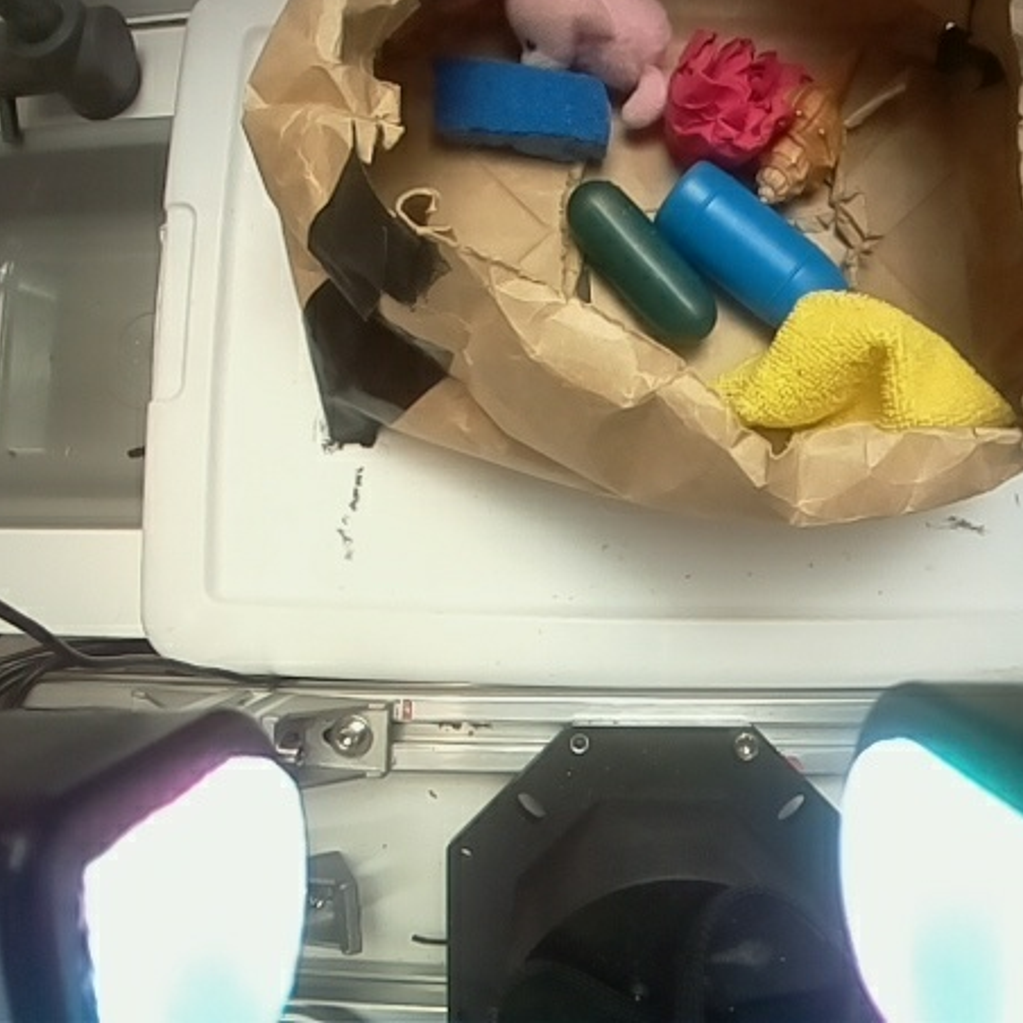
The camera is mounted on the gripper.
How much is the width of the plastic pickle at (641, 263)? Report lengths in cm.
Approx. 2.6 centimetres.
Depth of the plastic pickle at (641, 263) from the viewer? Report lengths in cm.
Approx. 27.1 centimetres.
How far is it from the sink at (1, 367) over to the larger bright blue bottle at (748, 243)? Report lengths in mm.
Approx. 305 millimetres.
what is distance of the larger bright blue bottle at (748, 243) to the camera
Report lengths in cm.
Approx. 26.5 centimetres.
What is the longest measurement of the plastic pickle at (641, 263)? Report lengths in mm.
Approx. 73 millimetres.
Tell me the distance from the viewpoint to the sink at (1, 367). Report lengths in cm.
Approx. 29.9 centimetres.
